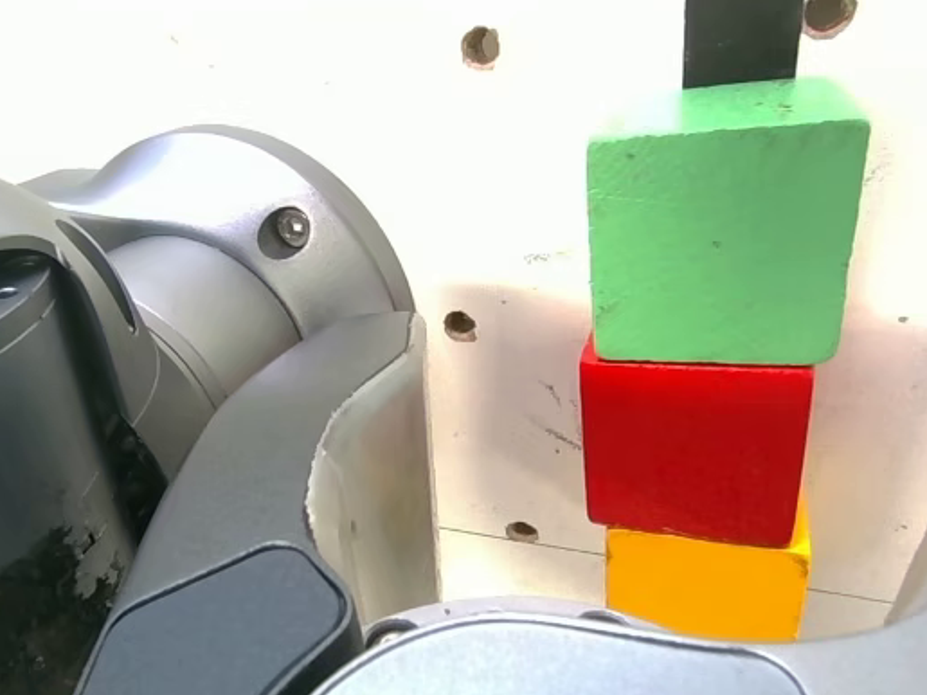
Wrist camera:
To centre the small solid green cube @ column 724, row 188 in the photo, should the camera be panned left or right? Right
To slide the red cube @ column 693, row 447 to the nearest side edge of the photo, which way should it move, right or left? Right
